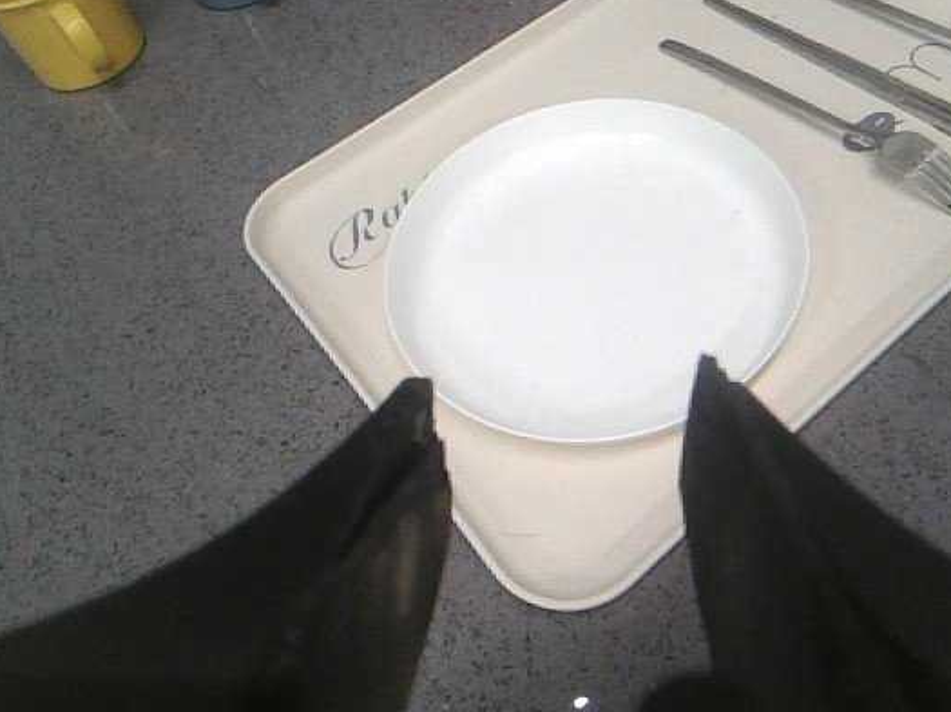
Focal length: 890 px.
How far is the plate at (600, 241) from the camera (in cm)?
38.6
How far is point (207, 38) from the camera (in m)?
0.557
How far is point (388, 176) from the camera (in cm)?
45.5
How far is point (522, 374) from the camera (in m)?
0.369
